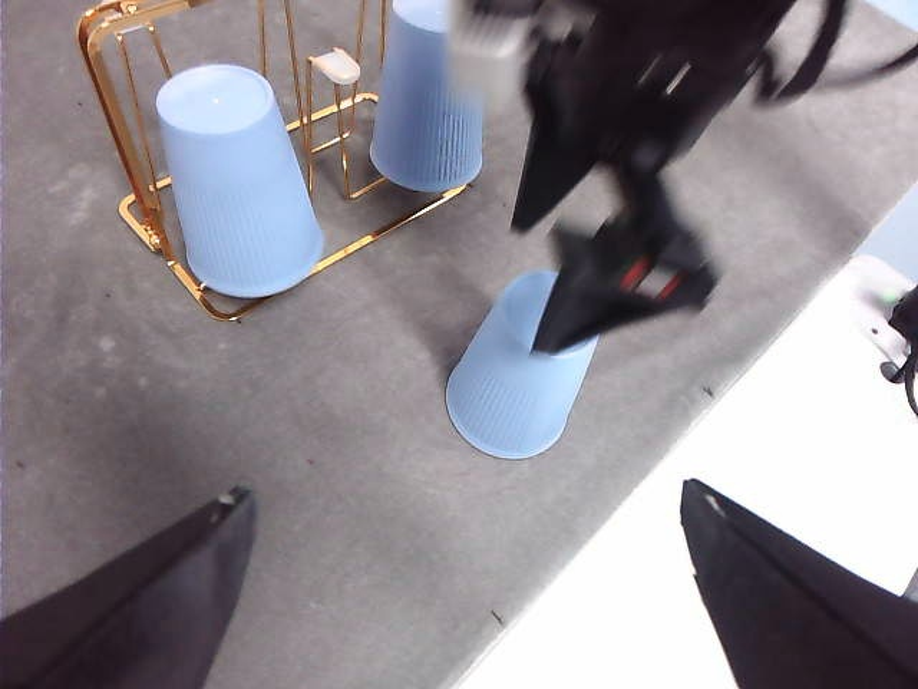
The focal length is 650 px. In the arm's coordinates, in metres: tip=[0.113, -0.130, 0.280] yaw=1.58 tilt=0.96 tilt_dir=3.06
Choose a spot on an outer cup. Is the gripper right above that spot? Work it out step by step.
Outer cup: pixel (250, 228)
Spot straight below the gripper: (405, 686)
Gap right in the picture ≈ -0.100 m
Gap up in the picture ≈ 0.206 m
Picture right, in the arm's axes = (cos(yaw), sin(yaw)) = (cos(1.58), sin(1.58)) = (-0.009, 1.000)
Picture up, in the arm's axes = (-sin(yaw), cos(yaw)) = (-1.000, -0.009)
Move = gap right × picture right + gap up × picture up = -0.100 × (-0.009, 1.000) + 0.206 × (-1.000, -0.009) = (-0.205, -0.102) m
Target = tip + move = (0.113, -0.130) + (-0.205, -0.102) = (-0.092, -0.232) m
Length of the move = √((-0.205)² + (-0.102)²) = 0.229 m
Lined up (within 0.02 m)? 0.229 ≥ 0.02, so no
